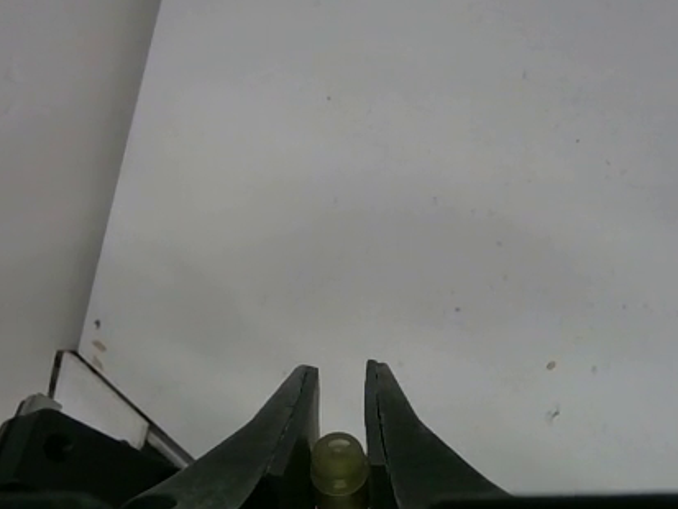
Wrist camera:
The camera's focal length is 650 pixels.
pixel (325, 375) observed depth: 47 cm
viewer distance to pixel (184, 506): 7 cm
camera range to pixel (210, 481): 8 cm
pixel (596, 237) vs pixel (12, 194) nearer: pixel (596, 237)
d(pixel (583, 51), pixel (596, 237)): 11 cm
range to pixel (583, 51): 37 cm
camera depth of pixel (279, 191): 53 cm
